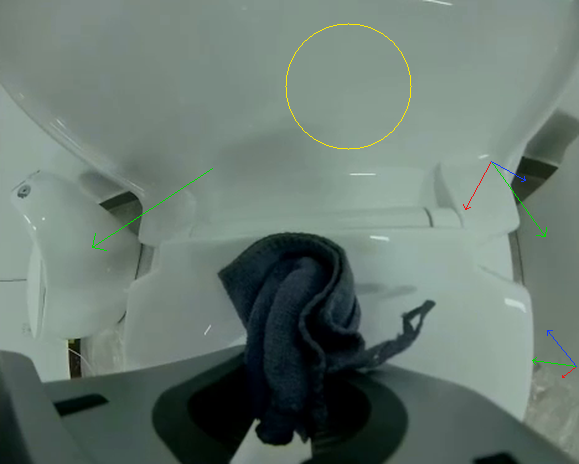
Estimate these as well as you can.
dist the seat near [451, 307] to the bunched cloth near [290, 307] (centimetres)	10.3
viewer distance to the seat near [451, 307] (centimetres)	9.0
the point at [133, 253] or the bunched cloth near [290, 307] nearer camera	bunched cloth near [290, 307]
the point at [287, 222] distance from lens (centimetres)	13.0
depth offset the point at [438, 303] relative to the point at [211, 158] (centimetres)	-3.4
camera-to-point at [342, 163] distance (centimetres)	12.3
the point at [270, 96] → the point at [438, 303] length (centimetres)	15.5
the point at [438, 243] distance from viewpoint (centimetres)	10.1
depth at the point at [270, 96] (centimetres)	9.2
